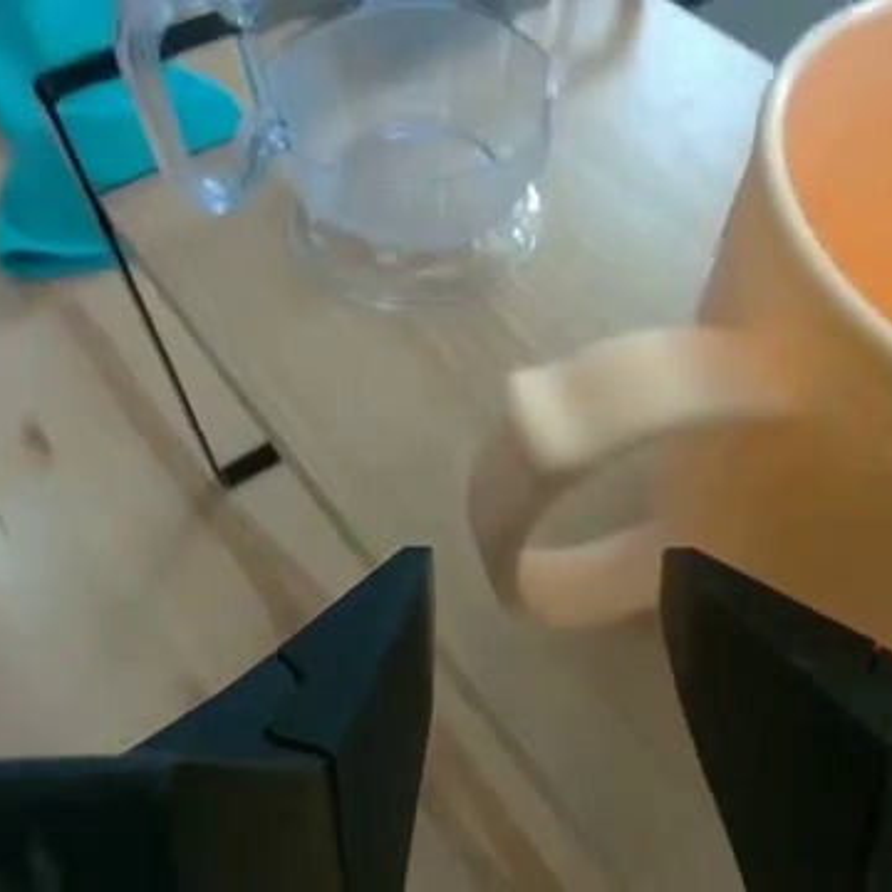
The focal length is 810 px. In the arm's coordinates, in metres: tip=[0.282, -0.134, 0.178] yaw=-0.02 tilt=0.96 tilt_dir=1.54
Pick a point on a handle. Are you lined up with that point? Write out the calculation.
Handle: pixel (652, 385)
Going straight down, the gripper lands at: (569, 585)
Gap right in the image ≈ 0.006 m
Gap up in the image ≈ 0.008 m
Image right, in the arm's axes = (cos(yaw), sin(yaw)) = (cos(-0.02), sin(-0.02)) = (1.000, -0.020)
Image up, in the arm's axes = (-sin(yaw), cos(yaw)) = (0.020, 1.000)
Move = gap right × image right + gap up × image up = 0.006 × (1.000, -0.020) + 0.008 × (0.020, 1.000) = (0.006, 0.008) m
Goal = tip + move = (0.282, -0.134) + (0.006, 0.008) = (0.288, -0.126) m
Distance to move = √(0.006² + 0.008²) = 0.010 m
Lined up (within 0.02 m)? 0.010 < 0.02, so yes
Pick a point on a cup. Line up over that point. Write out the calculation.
Cup: pixel (415, 199)
Going straight down, the gripper lands at: (569, 585)
Gap right in the image ≈ -0.029 m
Gap up in the image ≈ 0.122 m
Image right, in the arm's axes = (cos(yaw), sin(yaw)) = (cos(-0.02), sin(-0.02)) = (1.000, -0.020)
Image up, in the arm's axes = (-sin(yaw), cos(yaw)) = (0.020, 1.000)
Move = gap right × image right + gap up × image up = -0.029 × (1.000, -0.020) + 0.122 × (0.020, 1.000) = (-0.027, 0.123) m
Goal = tip + move = (0.282, -0.134) + (-0.027, 0.123) = (0.255, -0.011) m
Distance to move = √((-0.027)² + 0.123²) = 0.126 m
Already lined up (within 0.02 m)? 0.126 ≥ 0.02, so no
